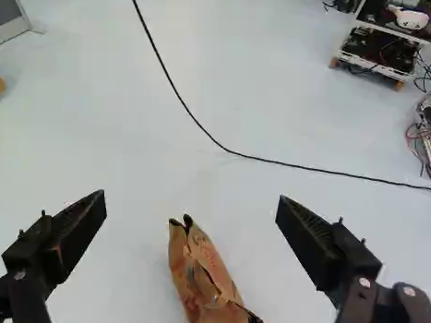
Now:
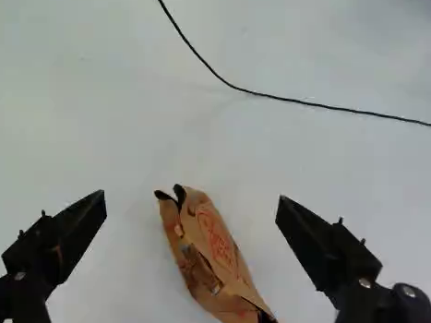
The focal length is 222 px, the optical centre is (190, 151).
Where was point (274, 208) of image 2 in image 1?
[266, 251]
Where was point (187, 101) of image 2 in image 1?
[192, 161]
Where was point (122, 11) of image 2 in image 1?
[143, 95]
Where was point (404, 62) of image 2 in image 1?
[365, 134]
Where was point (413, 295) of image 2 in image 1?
on the gripper
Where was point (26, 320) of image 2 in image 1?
on the gripper
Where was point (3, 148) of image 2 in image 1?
[37, 194]
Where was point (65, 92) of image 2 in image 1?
[94, 152]
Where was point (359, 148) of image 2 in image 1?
[335, 201]
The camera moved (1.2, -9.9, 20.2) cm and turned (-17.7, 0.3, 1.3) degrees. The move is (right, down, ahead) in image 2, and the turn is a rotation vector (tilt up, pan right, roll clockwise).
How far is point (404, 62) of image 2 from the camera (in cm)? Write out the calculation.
Same point in image 1: (365, 134)
Lens distortion: too large to triangulate
Depth: about 109.8 cm
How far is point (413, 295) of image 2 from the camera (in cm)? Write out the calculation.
Same point in image 1: it moves with the camera, so can't triangulate
Depth: about 9.6 cm
